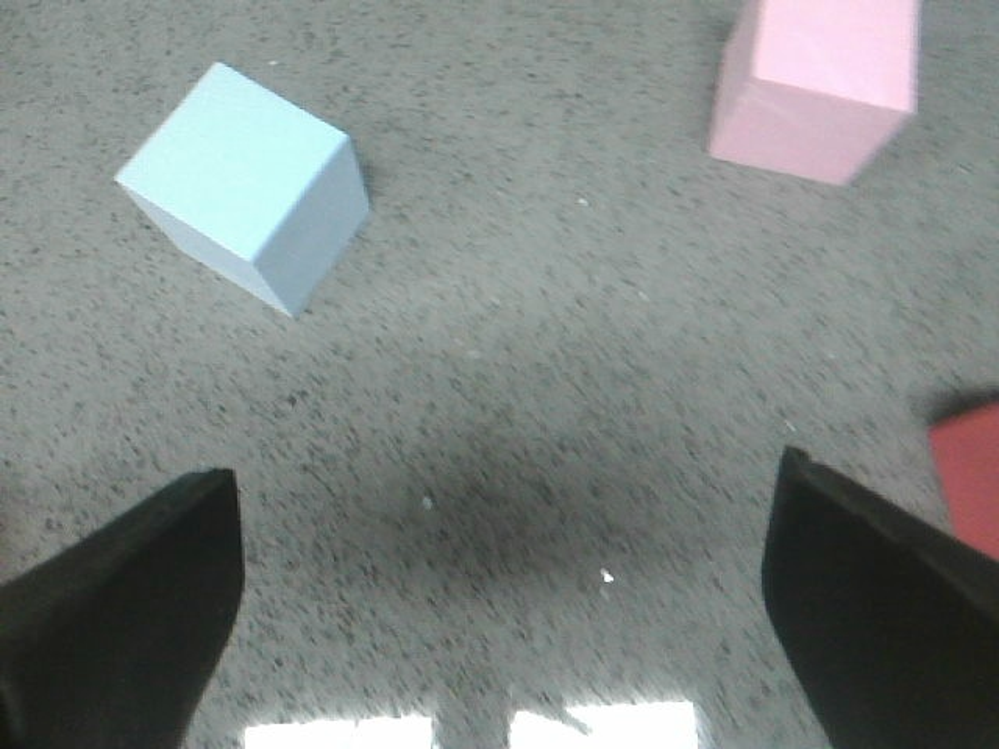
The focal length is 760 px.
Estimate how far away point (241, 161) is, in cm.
27.8
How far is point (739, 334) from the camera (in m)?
0.330
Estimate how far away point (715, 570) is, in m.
0.300
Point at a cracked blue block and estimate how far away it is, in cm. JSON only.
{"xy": [247, 180], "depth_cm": 27.6}
